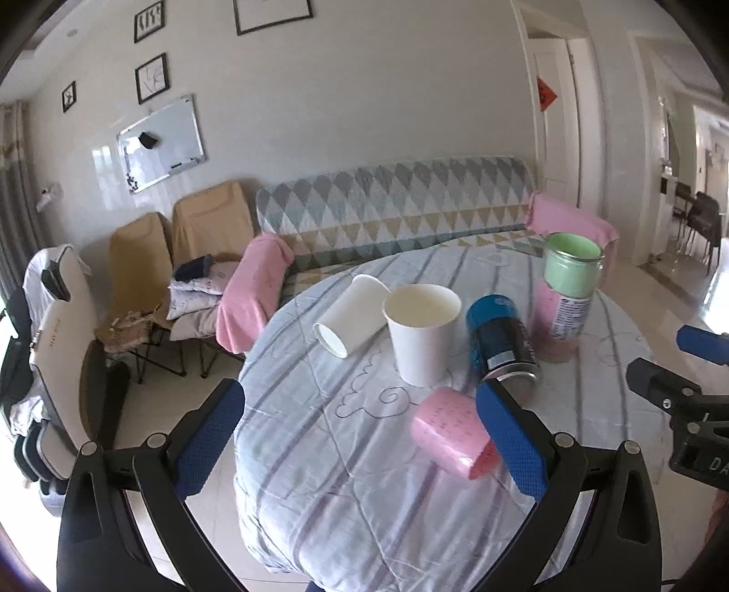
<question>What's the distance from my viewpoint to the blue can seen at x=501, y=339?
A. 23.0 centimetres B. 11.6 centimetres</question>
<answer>A</answer>
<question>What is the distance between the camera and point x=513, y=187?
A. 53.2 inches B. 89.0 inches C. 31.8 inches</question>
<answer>A</answer>
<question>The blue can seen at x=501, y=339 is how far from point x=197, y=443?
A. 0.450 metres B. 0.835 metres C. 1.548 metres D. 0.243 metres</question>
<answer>D</answer>
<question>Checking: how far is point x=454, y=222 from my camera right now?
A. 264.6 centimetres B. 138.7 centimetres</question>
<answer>B</answer>
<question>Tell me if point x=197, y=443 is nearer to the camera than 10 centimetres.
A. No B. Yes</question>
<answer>B</answer>
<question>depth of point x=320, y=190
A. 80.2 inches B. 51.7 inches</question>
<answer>B</answer>
